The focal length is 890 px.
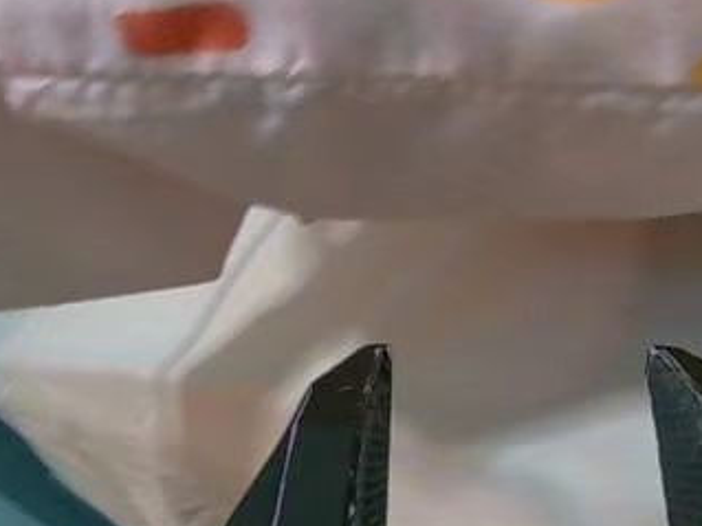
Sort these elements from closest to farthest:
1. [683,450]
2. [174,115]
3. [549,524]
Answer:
[683,450], [174,115], [549,524]

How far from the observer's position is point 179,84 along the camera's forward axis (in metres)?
0.129

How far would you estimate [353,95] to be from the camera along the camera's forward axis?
0.419 feet

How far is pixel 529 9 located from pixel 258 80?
39 mm

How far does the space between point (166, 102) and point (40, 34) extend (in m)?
0.019

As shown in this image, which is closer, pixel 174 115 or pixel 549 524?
pixel 174 115

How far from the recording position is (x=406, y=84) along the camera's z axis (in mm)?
127

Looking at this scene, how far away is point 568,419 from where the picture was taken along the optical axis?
0.221m

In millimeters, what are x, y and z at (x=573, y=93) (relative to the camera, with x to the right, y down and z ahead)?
(32, -25, 127)

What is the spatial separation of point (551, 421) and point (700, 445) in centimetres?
13.7

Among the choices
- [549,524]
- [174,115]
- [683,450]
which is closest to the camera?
[683,450]

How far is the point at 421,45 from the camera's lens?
0.123m

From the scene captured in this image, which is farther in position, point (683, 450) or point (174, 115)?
point (174, 115)

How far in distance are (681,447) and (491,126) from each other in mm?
57

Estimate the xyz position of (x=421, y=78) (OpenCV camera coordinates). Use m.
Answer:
(0.010, -0.026, 0.126)

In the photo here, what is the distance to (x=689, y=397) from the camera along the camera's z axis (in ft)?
0.309

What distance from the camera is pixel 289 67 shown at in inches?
4.91

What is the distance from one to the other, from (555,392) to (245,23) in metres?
0.141

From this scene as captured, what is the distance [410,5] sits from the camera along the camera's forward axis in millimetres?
121

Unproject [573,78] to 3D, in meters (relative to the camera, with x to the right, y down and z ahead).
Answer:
(0.032, -0.027, 0.125)

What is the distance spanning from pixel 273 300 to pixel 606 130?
0.837 ft

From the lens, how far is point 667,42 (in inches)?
4.85
